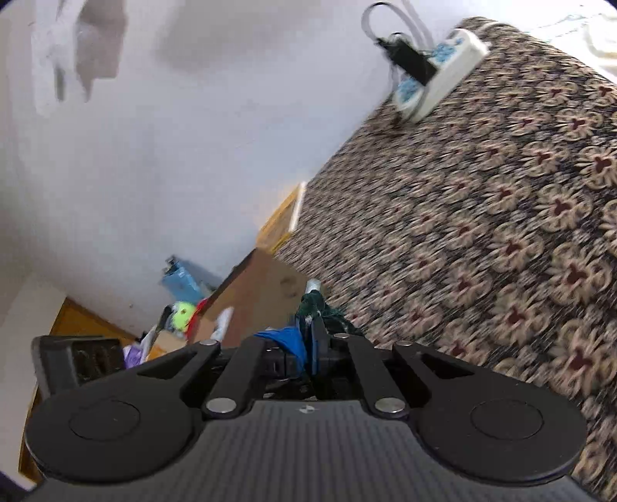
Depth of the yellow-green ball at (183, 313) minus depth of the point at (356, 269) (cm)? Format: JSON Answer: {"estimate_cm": 69.2}
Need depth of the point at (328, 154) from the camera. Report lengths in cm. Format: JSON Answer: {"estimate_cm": 66.4}
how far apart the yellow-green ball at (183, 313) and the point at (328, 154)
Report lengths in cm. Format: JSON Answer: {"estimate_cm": 80.0}
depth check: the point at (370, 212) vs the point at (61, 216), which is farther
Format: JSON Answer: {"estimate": "point at (61, 216)"}
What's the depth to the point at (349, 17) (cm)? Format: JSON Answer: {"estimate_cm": 40.8}
